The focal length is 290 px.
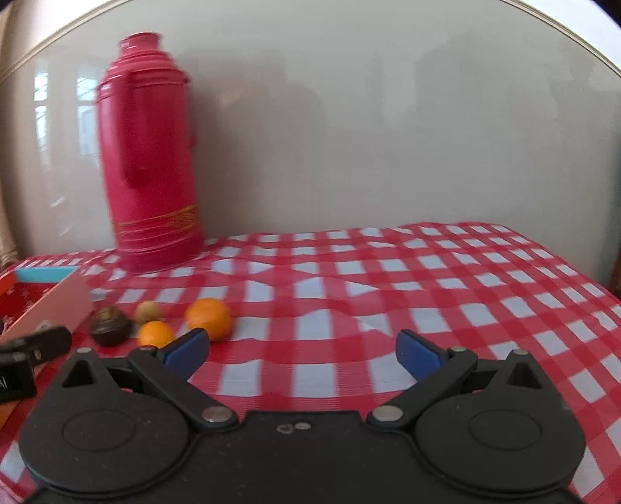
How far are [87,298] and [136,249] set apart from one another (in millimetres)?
109

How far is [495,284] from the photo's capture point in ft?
0.949

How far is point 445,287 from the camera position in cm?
29.6

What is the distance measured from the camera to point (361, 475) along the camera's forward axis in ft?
0.131

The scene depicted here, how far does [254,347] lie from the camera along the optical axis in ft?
0.751

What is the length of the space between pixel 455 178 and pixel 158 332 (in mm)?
531

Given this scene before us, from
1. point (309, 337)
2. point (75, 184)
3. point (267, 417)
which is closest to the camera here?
point (267, 417)

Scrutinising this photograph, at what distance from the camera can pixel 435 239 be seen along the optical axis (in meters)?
0.426

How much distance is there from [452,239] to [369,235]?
13.9 cm

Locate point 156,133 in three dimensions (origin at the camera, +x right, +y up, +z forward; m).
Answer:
(-0.191, 0.168, 0.314)

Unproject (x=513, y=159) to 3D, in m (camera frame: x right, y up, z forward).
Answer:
(0.436, 0.215, 0.455)

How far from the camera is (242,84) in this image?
0.412 m

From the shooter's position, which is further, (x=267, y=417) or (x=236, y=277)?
(x=236, y=277)

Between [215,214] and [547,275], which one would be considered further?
[215,214]

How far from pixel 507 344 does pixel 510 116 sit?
0.498 meters

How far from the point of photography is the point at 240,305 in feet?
0.947

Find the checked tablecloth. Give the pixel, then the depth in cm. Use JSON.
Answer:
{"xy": [388, 310], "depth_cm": 26.1}

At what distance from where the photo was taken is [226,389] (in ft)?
0.611
